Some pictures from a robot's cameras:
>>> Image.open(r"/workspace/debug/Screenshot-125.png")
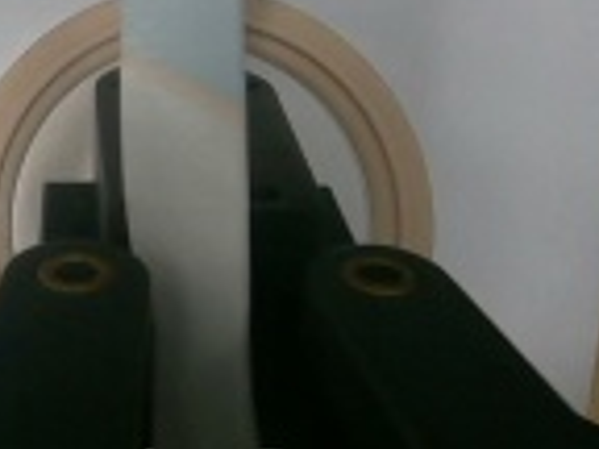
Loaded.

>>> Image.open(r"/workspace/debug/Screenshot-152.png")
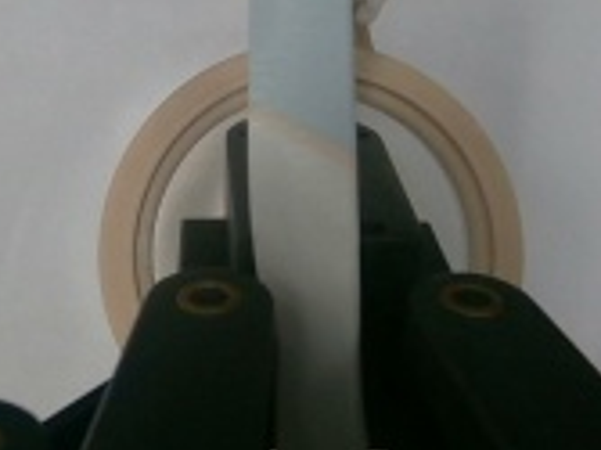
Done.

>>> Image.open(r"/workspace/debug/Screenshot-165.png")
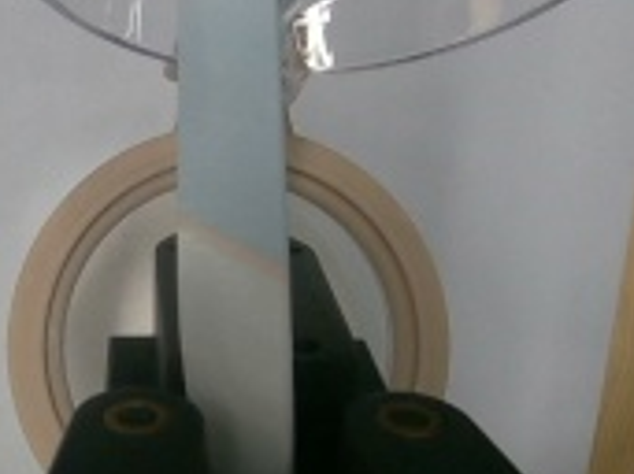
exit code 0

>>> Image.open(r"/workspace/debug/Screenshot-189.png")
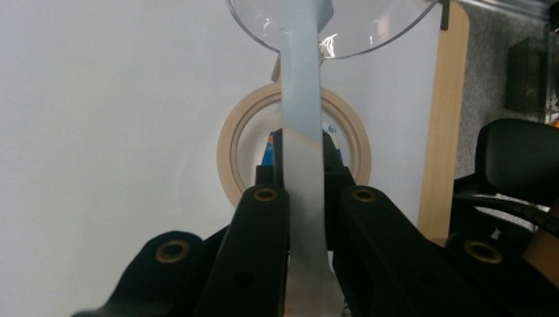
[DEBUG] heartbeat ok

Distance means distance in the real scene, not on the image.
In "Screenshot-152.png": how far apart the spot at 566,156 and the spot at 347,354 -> Close to 0.192m.
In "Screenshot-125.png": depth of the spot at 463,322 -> Estimated at 0.077m.
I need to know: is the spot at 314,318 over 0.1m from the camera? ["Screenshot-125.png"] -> no
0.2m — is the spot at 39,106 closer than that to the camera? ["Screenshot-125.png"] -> yes
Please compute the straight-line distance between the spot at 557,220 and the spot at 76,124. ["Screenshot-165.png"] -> 0.152m
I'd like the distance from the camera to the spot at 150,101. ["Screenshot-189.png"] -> Somewhere near 0.228m.
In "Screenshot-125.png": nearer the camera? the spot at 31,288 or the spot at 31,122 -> the spot at 31,288
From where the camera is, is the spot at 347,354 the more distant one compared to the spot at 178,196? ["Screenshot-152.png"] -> no
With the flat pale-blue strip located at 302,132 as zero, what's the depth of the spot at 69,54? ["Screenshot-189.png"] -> By about 0.135m.
